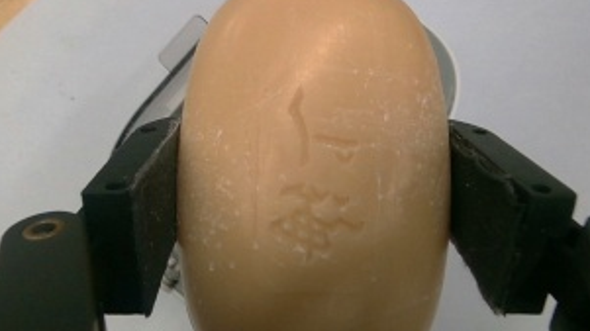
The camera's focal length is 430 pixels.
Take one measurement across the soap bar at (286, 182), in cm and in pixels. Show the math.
Real size ≈ 5.7 cm
Opposite edges: (179, 182), (447, 182)
Apparent size = 447 - 179 = 268 px
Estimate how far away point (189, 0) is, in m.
0.213
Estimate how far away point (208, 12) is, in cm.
21.2
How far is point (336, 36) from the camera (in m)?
0.085
